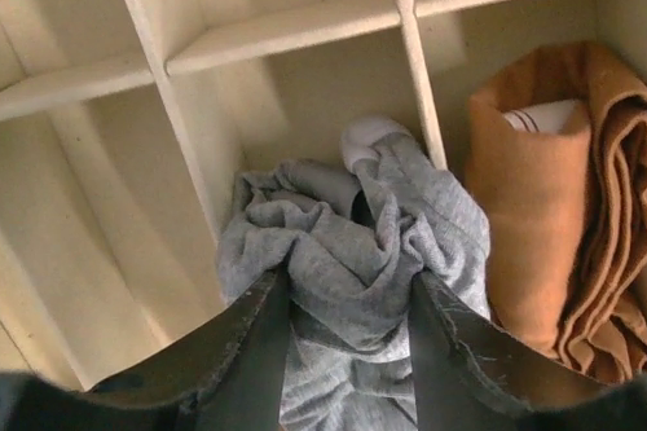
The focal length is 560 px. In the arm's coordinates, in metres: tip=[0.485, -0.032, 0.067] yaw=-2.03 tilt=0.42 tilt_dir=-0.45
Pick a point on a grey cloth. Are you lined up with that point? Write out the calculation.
Grey cloth: at (356, 262)
Going straight down, the gripper lands at: (348, 275)
Offset right in the picture ≈ 0.002 m
Offset up in the picture ≈ 0.011 m
Picture right, in the arm's axes = (cos(yaw), sin(yaw)) = (cos(-2.03), sin(-2.03)) = (-0.443, -0.896)
Picture up, in the arm's axes = (-sin(yaw), cos(yaw)) = (0.896, -0.443)
Move = offset right * picture right + offset up * picture up = 0.002 * (-0.443, -0.896) + 0.011 * (0.896, -0.443) = (0.009, -0.007) m
Target = tip + move = (0.485, -0.032) + (0.009, -0.007) = (0.494, -0.039) m
Distance to move = sqrt(0.009^2 + (-0.007)^2) = 0.011 m
Lined up (within 0.02 m)? 0.011 < 0.02, so yes
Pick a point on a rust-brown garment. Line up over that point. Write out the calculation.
Rust-brown garment: at (570, 187)
Going straight down, the gripper lands at: (348, 275)
Offset right in the picture ≈ 0.054 m
Offset up in the picture ≈ 0.027 m
Picture right, in the arm's axes = (cos(yaw), sin(yaw)) = (cos(-2.03), sin(-2.03)) = (-0.443, -0.896)
Picture up, in the arm's axes = (-sin(yaw), cos(yaw)) = (0.896, -0.443)
Move = offset right * picture right + offset up * picture up = 0.054 * (-0.443, -0.896) + 0.027 * (0.896, -0.443) = (0.000, -0.060) m
Target = tip + move = (0.485, -0.032) + (0.000, -0.060) = (0.485, -0.092) m
Distance to move = sqrt(0.000^2 + (-0.060)^2) = 0.060 m
Lined up before moving (within 0.02 m)? 0.060 >= 0.02, so no
